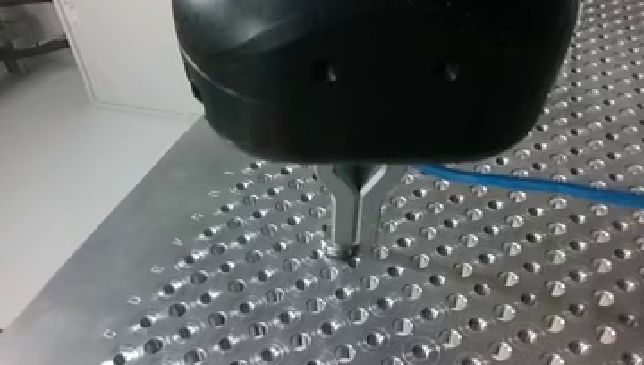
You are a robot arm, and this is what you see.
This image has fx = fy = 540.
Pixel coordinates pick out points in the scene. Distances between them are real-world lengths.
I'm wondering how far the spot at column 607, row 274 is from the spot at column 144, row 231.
23.2 centimetres
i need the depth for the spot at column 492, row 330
23.3 centimetres
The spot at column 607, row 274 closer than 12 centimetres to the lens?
No
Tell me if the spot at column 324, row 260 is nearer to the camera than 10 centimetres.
No
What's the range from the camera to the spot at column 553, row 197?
29.7 centimetres
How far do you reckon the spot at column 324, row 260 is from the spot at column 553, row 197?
13.0 centimetres
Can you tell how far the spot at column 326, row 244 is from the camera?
27.5 centimetres
